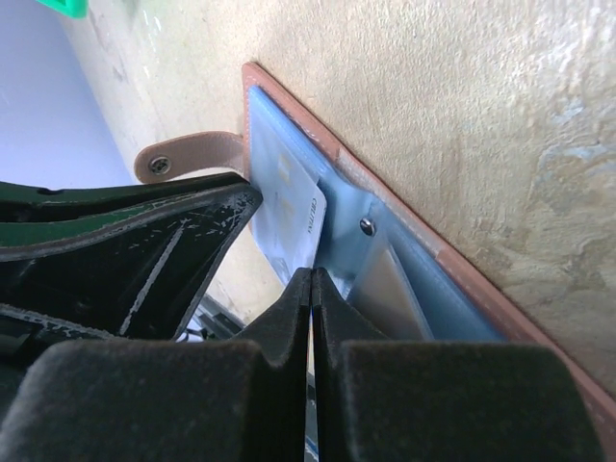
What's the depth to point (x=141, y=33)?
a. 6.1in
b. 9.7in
b.
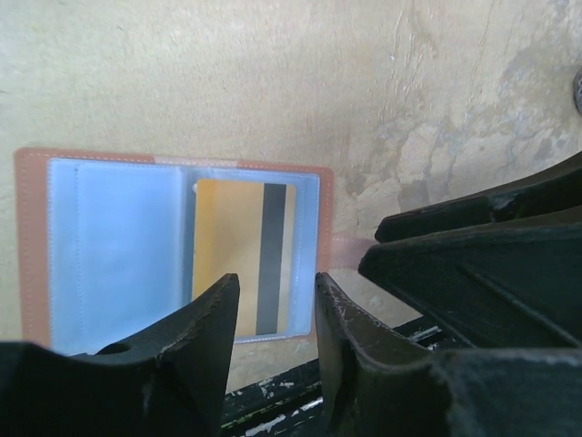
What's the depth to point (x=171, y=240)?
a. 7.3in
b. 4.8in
a.
